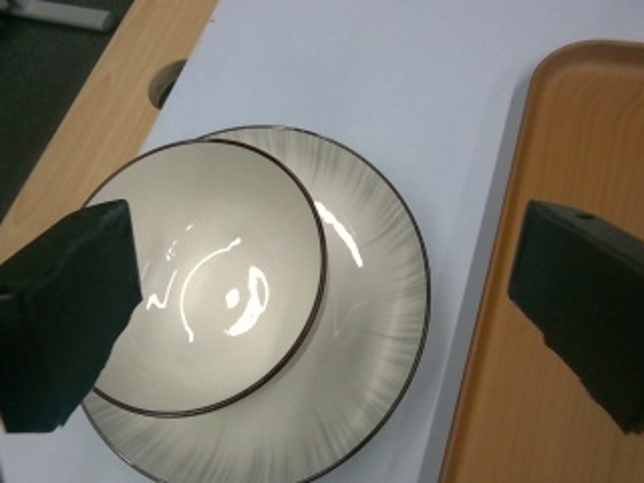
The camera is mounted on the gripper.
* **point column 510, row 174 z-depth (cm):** 22.9
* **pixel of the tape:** Not in this picture.
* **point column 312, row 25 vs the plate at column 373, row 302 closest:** plate at column 373, row 302
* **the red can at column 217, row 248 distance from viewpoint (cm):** Not in the image.
